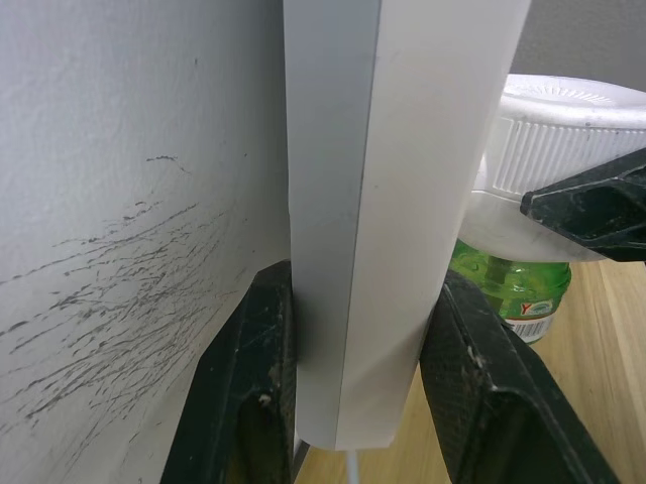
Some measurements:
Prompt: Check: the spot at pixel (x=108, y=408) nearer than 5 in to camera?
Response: Yes

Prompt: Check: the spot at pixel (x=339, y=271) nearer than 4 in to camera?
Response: Yes

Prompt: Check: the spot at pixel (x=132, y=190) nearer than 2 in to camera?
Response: No

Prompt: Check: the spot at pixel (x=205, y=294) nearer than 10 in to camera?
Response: Yes

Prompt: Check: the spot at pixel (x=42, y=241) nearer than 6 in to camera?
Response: Yes

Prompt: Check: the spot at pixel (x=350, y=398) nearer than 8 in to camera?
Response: Yes

